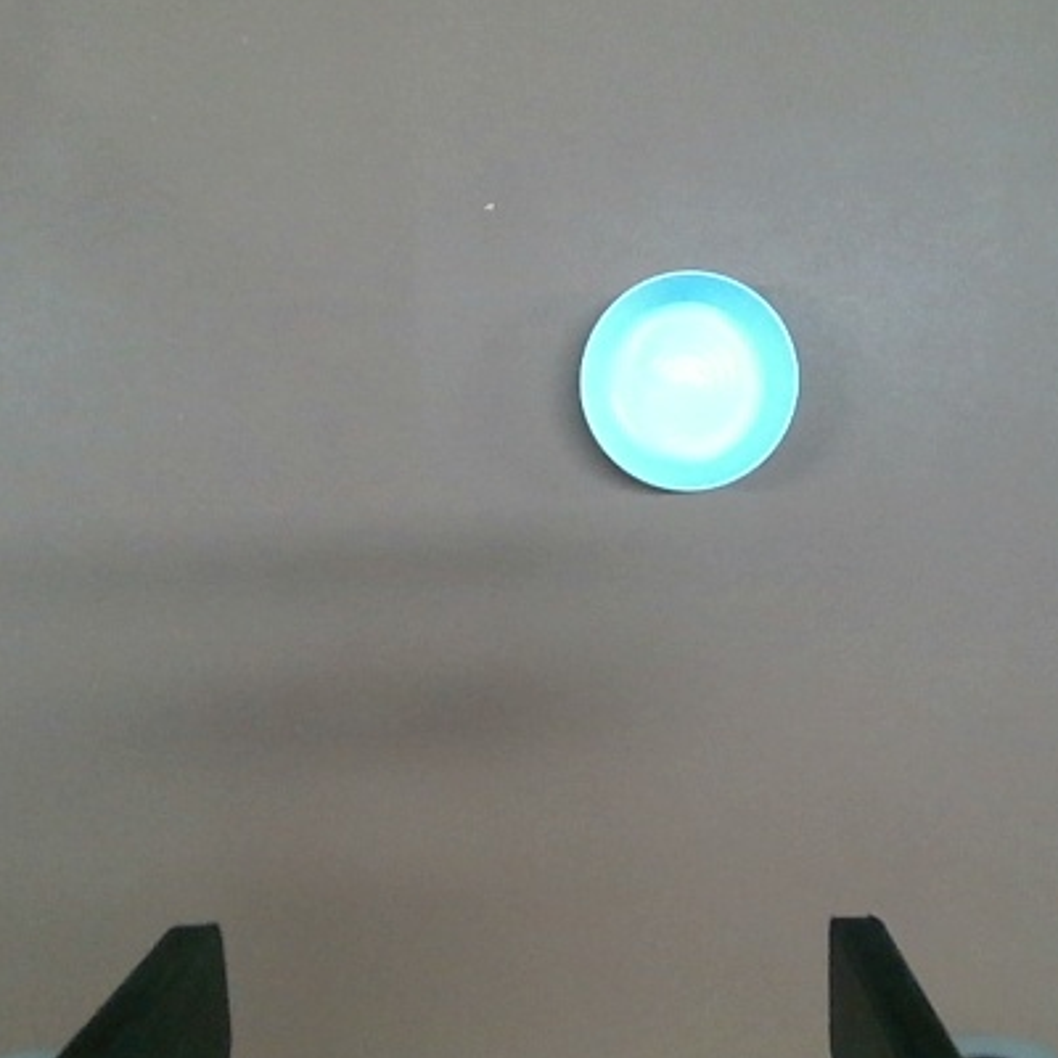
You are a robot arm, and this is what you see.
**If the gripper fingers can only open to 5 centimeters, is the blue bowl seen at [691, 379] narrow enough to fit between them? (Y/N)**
N

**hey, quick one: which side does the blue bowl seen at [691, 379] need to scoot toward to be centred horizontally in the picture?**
left

